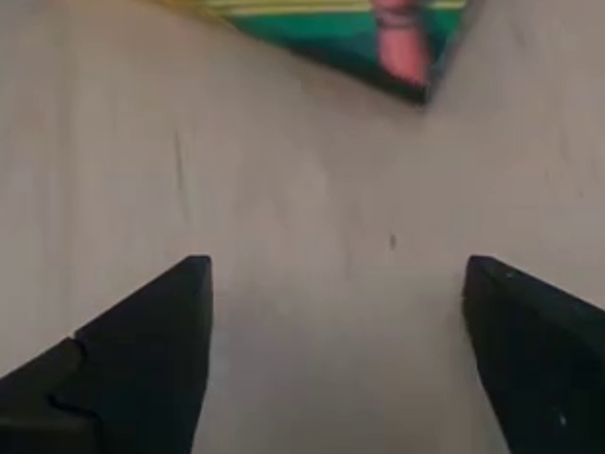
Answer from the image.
Guess how far the point at (398, 63) is from the lens.
12.1 centimetres
Work out how far the point at (206, 150) is from the camera's viewpoint.
12.4 centimetres
From this vantage point, how far off is the point at (464, 387)?
10.8 centimetres
Is the point at (305, 274) nearer than 20 centimetres to the camera or not?
yep
Q: distance between the point at (456, 233) and the point at (206, 150)?
5.0 centimetres
Can you tell how far the point at (24, 177) is from the camera?
12.2 centimetres
